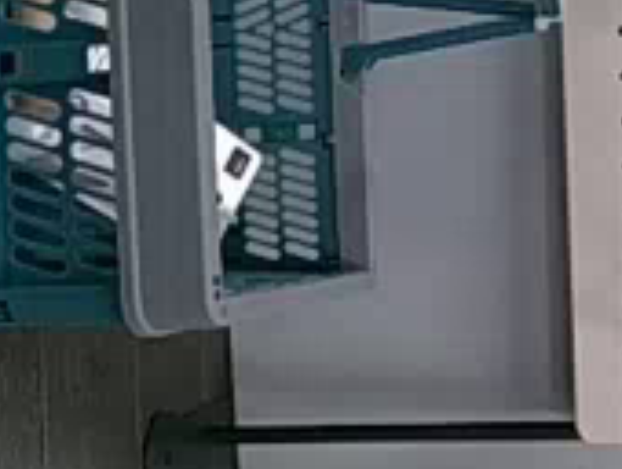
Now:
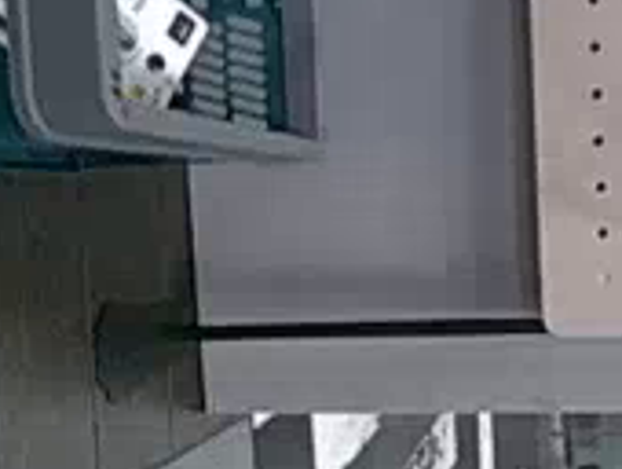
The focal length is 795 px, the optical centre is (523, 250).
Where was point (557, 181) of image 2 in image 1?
[591, 294]
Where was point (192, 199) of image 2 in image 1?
hidden
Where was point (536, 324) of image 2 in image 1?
[567, 428]
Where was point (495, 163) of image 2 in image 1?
[529, 270]
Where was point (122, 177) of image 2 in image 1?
hidden
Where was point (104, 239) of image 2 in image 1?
[153, 354]
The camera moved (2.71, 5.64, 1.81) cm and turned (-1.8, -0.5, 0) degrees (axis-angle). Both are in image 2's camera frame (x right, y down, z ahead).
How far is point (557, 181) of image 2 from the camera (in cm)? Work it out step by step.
Match in image 1: (591, 294)
Lens distortion: small
Corrected for the turn = (591, 294) rotated by (1.8, 0.5, 0) degrees = (598, 269)
Disparity in y = 269 - 181 = 88 px
Pixels from centre = 269 - 250 = 19 px
Depth = (focal length * move down - pixels from centre * move ahead) / disparity = (795 * 5.64 - 19 * 1.81) / 88 = (4483.8 - 34.39) / 88 = 4449.41 / 88 = 50.6 cm
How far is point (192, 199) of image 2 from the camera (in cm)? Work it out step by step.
Match in image 1: hidden, so can't triangulate
Depth by eye ~ 56.8 cm
